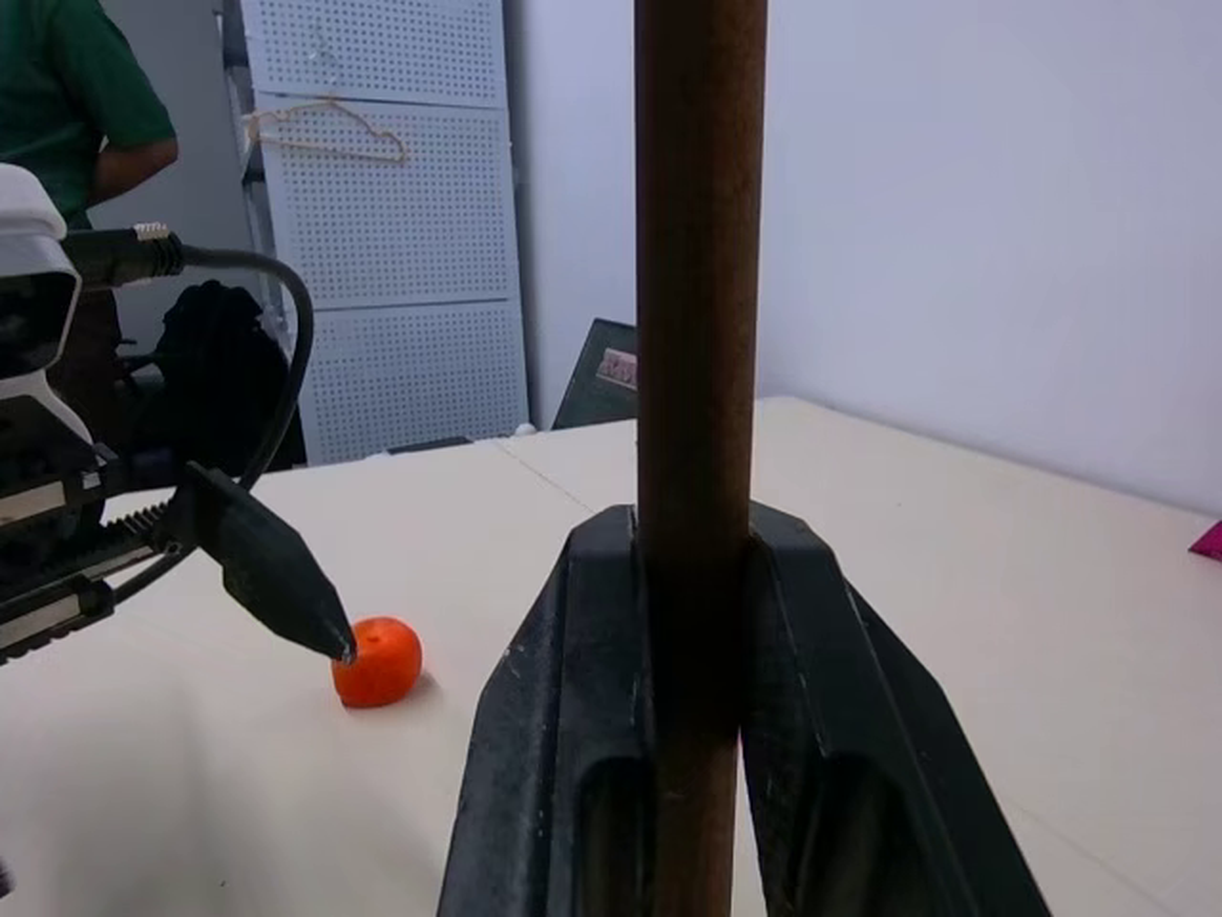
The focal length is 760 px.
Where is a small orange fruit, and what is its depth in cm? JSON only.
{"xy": [384, 669], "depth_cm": 34.1}
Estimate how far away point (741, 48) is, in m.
0.068
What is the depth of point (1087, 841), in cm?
26.0
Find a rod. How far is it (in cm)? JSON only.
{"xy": [697, 46], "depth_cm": 6.7}
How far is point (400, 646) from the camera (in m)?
0.348
